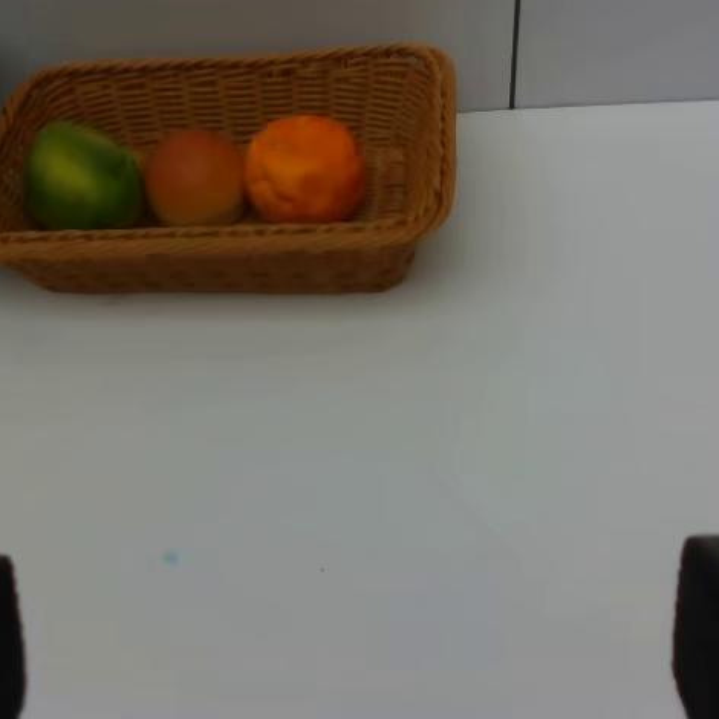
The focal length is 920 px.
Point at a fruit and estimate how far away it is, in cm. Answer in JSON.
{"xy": [305, 164], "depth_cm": 53.8}
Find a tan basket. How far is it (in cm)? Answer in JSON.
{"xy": [393, 92], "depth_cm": 62.9}
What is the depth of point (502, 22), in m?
0.626
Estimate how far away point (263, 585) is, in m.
0.423
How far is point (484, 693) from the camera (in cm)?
37.9
